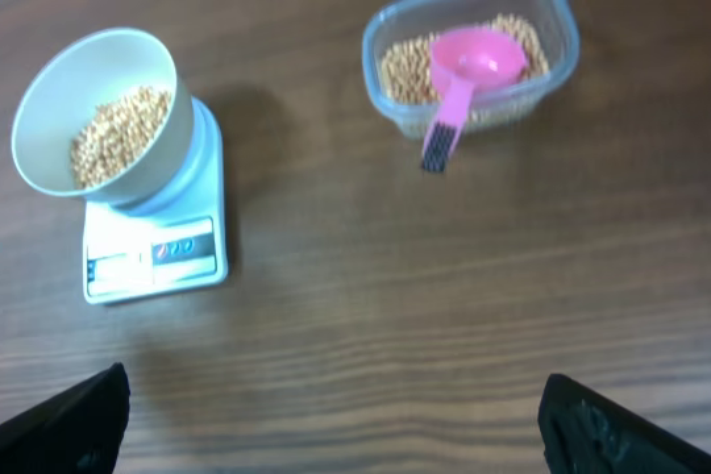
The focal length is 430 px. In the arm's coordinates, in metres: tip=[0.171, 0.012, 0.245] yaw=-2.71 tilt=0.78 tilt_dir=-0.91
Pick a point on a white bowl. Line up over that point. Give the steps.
White bowl: at (119, 59)
Where the gripper would land: (408, 384)
Error right in the picture ≈ -0.262 m
Error up in the picture ≈ 0.298 m
Picture right, in the arm's axes = (cos(yaw), sin(yaw)) = (cos(-2.71), sin(-2.71)) = (-0.908, -0.418)
Picture up, in the arm's axes = (-sin(yaw), cos(yaw)) = (0.418, -0.908)
Move = error right × picture right + error up × picture up = -0.262 × (-0.908, -0.418) + 0.298 × (0.418, -0.908) = (0.362, -0.161) m
Target = tip + move = (0.171, 0.012) + (0.362, -0.161) = (0.533, -0.149) m
Length of the move = √(0.362² + (-0.161)²) = 0.396 m
Lined up before the move (within 0.02 m)? 0.396 ≥ 0.02, so no
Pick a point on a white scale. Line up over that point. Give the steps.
White scale: at (153, 242)
Where the gripper would land: (408, 384)
Error right in the picture ≈ -0.237 m
Error up in the picture ≈ 0.126 m
Picture right, in the arm's axes = (cos(yaw), sin(yaw)) = (cos(-2.71), sin(-2.71)) = (-0.908, -0.418)
Picture up, in the arm's axes = (-sin(yaw), cos(yaw)) = (0.418, -0.908)
Move = error right × picture right + error up × picture up = -0.237 × (-0.908, -0.418) + 0.126 × (0.418, -0.908) = (0.268, -0.015) m
Target = tip + move = (0.171, 0.012) + (0.268, -0.015) = (0.439, -0.003) m
Length of the move = √(0.268² + (-0.015)²) = 0.268 m
Lined up before the move (within 0.02 m)? 0.268 ≥ 0.02, so no
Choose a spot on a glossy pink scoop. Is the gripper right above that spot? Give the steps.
Glossy pink scoop: at (478, 61)
Where the gripper would land: (408, 384)
Error right in the picture ≈ 0.075 m
Error up in the picture ≈ 0.266 m
Picture right, in the arm's axes = (cos(yaw), sin(yaw)) = (cos(-2.71), sin(-2.71)) = (-0.908, -0.418)
Picture up, in the arm's axes = (-sin(yaw), cos(yaw)) = (0.418, -0.908)
Move = error right × picture right + error up × picture up = 0.075 × (-0.908, -0.418) + 0.266 × (0.418, -0.908) = (0.043, -0.273) m
Target = tip + move = (0.171, 0.012) + (0.043, -0.273) = (0.214, -0.261) m
Length of the move = √(0.043² + (-0.273)²) = 0.276 m
Lined up (within 0.02 m)? 0.276 ≥ 0.02, so no
